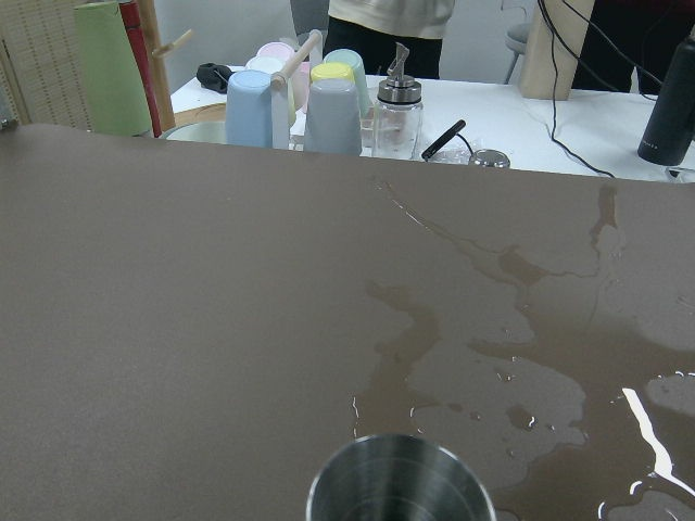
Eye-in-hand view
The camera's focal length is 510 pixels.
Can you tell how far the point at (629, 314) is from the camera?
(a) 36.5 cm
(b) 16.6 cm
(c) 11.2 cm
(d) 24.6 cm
(a) 36.5 cm

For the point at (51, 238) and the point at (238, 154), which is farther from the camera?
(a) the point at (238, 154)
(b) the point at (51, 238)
(a) the point at (238, 154)

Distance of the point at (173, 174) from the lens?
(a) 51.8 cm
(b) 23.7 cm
(a) 51.8 cm

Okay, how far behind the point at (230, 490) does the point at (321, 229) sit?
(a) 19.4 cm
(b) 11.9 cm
(a) 19.4 cm

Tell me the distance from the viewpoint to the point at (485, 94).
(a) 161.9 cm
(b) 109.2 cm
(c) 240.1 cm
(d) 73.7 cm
(b) 109.2 cm

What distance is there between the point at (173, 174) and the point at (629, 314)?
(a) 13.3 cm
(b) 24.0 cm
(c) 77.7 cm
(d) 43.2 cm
(d) 43.2 cm

